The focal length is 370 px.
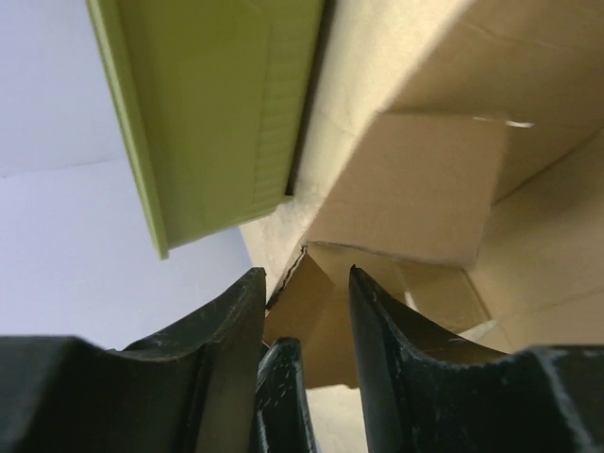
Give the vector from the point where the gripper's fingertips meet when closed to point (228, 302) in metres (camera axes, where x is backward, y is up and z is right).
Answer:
(0.044, -0.002, -0.022)

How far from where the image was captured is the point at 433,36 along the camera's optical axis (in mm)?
211

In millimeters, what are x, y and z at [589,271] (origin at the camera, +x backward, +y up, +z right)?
(-169, -18, 129)

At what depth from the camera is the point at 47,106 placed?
0.572 metres

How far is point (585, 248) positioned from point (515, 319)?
6.2 centimetres

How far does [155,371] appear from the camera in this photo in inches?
1.75

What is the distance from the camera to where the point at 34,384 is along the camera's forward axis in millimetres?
31

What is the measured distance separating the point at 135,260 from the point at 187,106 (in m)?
0.524

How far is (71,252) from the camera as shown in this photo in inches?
26.79

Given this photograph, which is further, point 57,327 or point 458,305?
point 57,327

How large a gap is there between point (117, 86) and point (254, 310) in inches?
7.50

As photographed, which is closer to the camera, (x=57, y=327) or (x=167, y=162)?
(x=167, y=162)

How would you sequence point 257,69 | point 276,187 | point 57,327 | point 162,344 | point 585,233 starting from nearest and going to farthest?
1. point 162,344
2. point 585,233
3. point 257,69
4. point 276,187
5. point 57,327

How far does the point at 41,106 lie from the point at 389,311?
676 millimetres

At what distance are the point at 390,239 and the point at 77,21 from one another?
0.543m

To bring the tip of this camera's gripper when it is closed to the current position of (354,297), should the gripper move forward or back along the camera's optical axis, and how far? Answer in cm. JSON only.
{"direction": "back", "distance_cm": 2.3}

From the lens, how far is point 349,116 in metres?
0.308

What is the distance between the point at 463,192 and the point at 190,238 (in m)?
0.326

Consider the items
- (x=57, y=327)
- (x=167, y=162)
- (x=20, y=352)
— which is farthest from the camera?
(x=57, y=327)

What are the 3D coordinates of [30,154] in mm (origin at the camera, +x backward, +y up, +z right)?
(-654, 139, -497)

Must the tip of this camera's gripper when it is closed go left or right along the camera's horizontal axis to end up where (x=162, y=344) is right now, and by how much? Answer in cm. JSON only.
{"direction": "left", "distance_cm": 2.8}

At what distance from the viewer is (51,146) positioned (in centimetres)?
65.7

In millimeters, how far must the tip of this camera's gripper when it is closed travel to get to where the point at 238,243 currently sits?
644

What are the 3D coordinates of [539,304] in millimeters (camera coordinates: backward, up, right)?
(-196, -38, 123)

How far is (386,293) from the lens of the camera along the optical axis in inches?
4.45

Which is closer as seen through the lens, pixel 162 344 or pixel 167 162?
pixel 162 344

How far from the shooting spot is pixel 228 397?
8.2 cm
